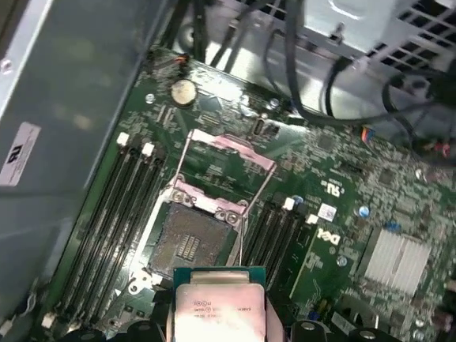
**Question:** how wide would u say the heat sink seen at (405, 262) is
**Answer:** About 43 mm

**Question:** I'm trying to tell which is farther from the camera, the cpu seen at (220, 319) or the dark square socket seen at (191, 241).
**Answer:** The dark square socket

